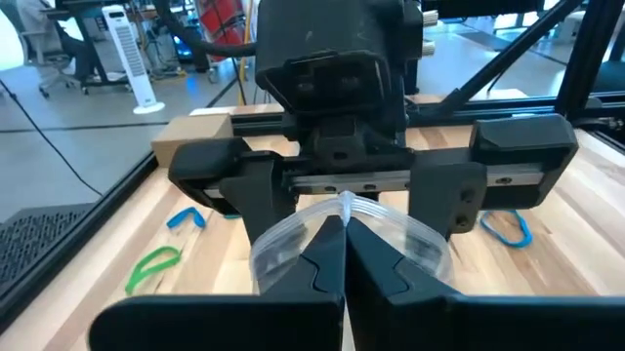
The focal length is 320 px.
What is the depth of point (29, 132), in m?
2.959
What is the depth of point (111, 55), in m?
3.590
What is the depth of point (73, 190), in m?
1.992
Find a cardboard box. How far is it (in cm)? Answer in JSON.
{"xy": [189, 128], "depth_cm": 54.3}
